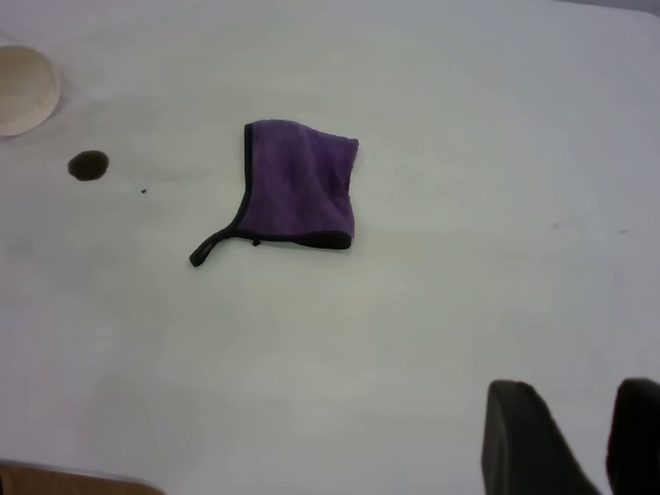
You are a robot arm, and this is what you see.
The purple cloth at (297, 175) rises 1.7cm from the work surface.
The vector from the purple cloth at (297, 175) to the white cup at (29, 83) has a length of 29.1cm.
